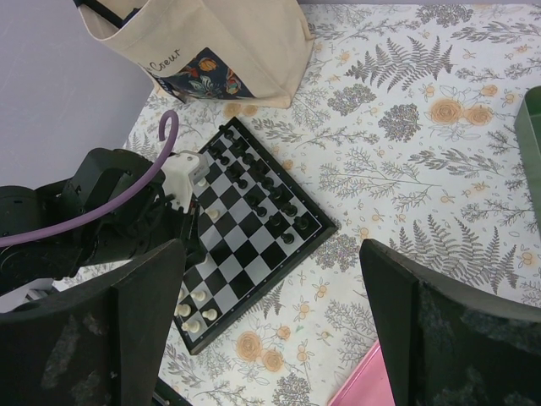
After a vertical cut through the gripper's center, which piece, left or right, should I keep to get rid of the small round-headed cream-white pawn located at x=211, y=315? Right.
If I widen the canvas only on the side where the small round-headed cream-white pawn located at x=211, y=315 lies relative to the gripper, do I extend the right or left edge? Left.
